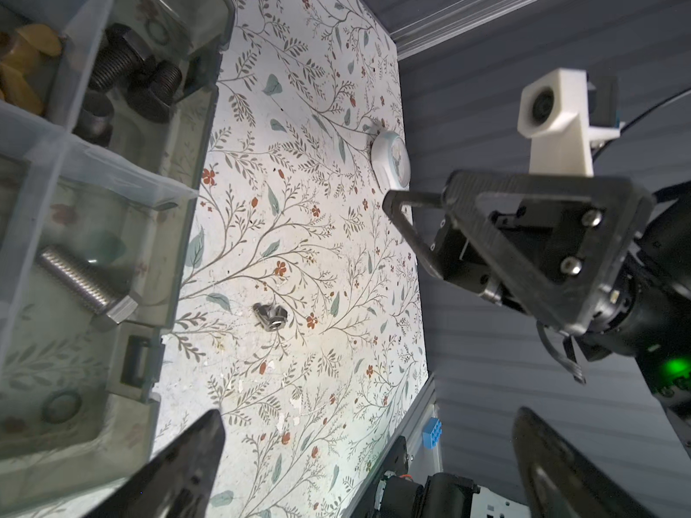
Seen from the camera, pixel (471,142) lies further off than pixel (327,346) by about 22.5 centimeters.
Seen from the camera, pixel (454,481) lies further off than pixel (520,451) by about 31.1 centimeters.
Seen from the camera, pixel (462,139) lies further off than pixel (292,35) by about 26.0 centimeters.
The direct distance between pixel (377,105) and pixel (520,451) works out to 54.6 centimeters.
